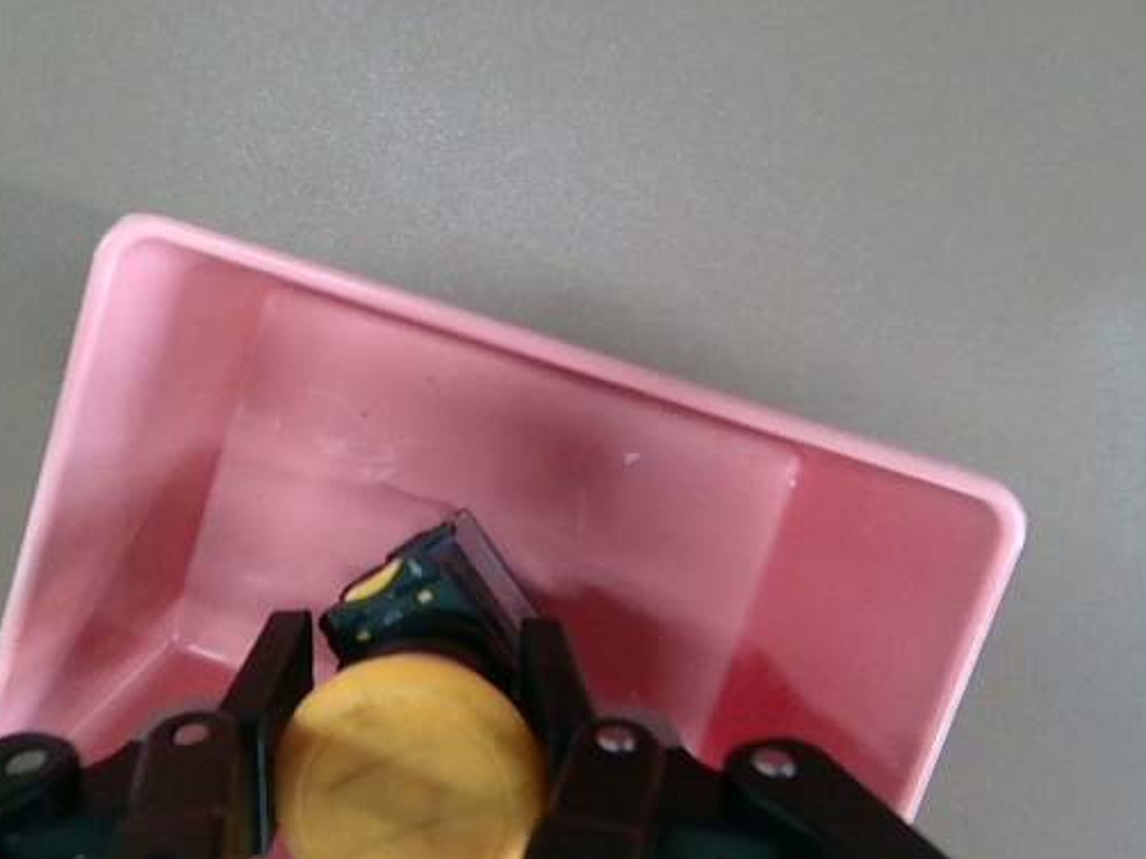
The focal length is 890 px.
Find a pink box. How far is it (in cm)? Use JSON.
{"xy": [757, 573], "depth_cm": 20.2}
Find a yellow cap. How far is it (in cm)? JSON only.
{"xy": [408, 766], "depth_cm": 12.3}
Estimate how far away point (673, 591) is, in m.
0.203
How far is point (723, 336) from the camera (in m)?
0.199
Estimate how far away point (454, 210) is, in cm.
19.7
